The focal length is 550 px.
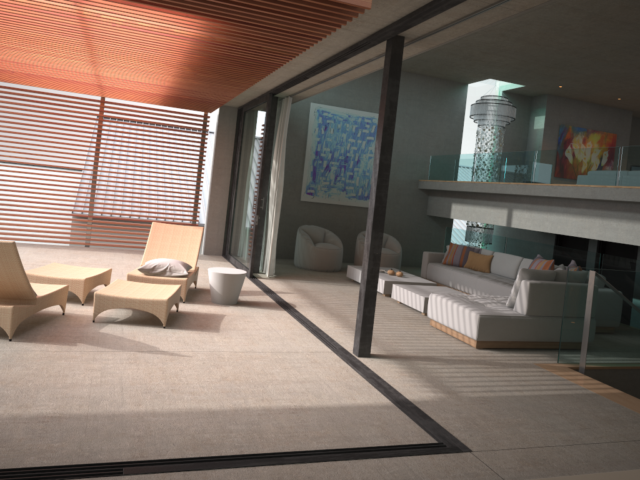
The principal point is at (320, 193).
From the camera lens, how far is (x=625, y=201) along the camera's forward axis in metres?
7.47

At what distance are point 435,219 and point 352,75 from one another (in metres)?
6.47

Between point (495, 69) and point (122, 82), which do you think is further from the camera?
point (495, 69)

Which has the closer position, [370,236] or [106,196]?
[370,236]

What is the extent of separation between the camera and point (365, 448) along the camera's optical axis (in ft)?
10.6

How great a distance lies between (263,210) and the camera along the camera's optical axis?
9.16 meters

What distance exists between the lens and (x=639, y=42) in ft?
28.2

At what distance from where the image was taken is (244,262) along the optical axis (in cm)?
919

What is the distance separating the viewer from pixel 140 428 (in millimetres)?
3204

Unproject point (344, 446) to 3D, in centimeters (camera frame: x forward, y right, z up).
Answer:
(325, 14, -149)

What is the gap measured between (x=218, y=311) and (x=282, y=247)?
5154 millimetres

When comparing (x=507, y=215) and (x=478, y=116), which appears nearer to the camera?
(x=507, y=215)

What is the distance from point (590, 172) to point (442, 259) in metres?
3.02

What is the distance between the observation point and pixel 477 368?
16.7ft

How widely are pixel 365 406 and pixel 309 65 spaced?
412 centimetres

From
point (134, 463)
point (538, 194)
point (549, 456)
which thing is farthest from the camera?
point (538, 194)

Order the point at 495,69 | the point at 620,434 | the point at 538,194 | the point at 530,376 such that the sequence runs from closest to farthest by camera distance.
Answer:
the point at 620,434
the point at 530,376
the point at 538,194
the point at 495,69

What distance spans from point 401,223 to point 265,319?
263 inches

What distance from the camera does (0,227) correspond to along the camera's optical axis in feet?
32.0

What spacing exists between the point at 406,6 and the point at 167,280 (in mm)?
4116

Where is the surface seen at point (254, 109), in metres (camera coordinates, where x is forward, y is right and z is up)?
(9.67, -1.15, 1.47)

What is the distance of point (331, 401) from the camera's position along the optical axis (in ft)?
12.9

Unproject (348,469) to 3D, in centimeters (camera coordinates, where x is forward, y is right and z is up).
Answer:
(295, 15, -147)
